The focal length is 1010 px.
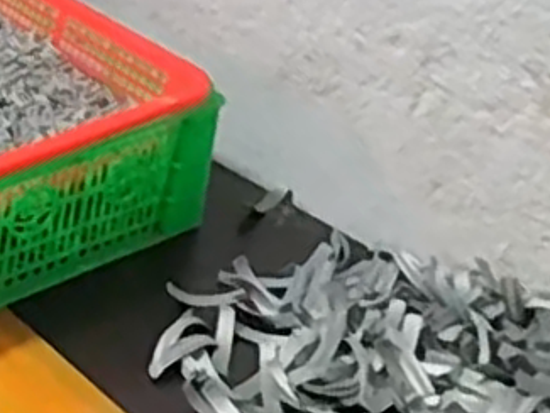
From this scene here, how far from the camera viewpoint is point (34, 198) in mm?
571

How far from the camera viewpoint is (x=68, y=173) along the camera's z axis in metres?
0.584

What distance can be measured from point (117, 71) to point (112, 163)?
110 millimetres

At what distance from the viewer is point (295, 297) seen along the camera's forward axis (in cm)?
63.5

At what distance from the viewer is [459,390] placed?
0.582m

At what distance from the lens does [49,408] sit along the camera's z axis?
52.5 centimetres

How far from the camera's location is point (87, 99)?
0.671m

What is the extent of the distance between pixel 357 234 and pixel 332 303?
0.367 ft

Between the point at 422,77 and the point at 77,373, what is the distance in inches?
11.33

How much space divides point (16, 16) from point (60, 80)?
0.279 feet

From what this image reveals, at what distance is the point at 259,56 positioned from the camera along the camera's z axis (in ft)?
2.473

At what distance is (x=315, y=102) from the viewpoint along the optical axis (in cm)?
75.3

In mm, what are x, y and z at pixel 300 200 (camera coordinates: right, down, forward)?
(16, -5, 767)

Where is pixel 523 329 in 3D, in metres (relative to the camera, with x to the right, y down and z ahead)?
(0.133, 0.067, 0.613)

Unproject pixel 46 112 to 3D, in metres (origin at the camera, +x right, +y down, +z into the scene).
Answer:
(-0.151, -0.062, 0.660)

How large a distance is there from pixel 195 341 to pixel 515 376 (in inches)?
6.57

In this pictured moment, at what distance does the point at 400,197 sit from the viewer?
0.709 metres
